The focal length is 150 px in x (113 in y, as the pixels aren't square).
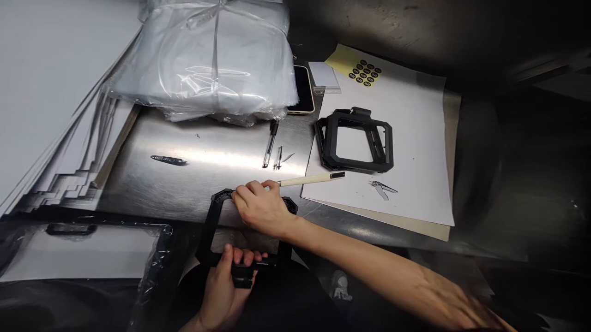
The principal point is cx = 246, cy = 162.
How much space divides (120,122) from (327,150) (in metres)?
0.341

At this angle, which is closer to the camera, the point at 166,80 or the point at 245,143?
the point at 166,80

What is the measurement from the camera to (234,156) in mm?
264

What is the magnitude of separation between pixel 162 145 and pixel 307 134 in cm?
27.0

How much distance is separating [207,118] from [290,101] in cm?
15.0

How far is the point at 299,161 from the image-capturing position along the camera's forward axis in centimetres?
27.7

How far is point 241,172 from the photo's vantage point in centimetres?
25.8

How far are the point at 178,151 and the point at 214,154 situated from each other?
6.0 centimetres

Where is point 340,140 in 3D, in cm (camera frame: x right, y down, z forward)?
(27.9, -8.8, 43.5)

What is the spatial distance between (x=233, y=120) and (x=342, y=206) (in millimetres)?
285

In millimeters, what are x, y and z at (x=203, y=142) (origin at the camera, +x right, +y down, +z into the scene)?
(-78, -48, 262)

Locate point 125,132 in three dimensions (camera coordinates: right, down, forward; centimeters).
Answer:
(-19.1, -6.4, 22.9)

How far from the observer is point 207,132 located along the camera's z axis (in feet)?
0.874

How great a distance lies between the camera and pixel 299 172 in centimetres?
27.2

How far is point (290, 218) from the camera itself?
205mm

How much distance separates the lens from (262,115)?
245mm

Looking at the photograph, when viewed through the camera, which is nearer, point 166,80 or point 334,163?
point 166,80

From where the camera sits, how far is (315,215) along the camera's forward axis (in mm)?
258

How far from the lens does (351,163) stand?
262 mm

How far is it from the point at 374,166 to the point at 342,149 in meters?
0.153
